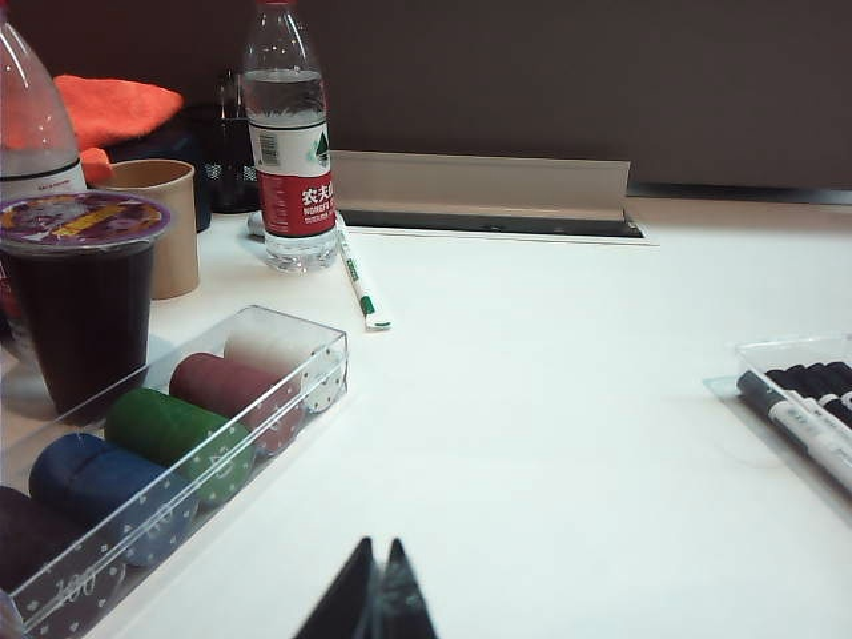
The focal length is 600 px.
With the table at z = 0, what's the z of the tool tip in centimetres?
The drop is 14.8 cm.
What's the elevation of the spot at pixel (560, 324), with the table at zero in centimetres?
It's 0.0 cm up.
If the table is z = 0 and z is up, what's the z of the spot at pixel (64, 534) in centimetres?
Its height is 3.0 cm.
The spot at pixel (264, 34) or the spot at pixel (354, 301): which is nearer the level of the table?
It's the spot at pixel (354, 301).
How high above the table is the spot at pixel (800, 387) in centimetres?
It's 1.6 cm up.
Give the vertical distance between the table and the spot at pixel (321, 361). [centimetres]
Its height is 3.4 cm.
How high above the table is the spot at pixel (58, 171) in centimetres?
It's 12.1 cm up.
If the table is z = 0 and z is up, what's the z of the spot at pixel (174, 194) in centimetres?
It's 7.9 cm up.
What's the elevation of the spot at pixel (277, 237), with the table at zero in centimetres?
It's 2.9 cm up.
